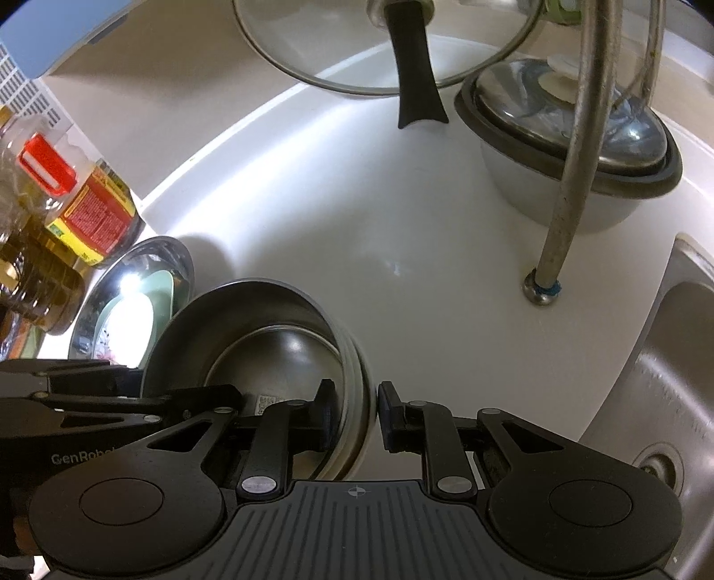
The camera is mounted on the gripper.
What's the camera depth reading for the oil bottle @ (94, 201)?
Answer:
approx. 0.321 metres
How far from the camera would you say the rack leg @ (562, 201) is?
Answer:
approx. 0.143 metres
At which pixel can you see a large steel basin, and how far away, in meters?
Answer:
(179, 263), 0.295 metres
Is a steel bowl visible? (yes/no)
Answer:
yes
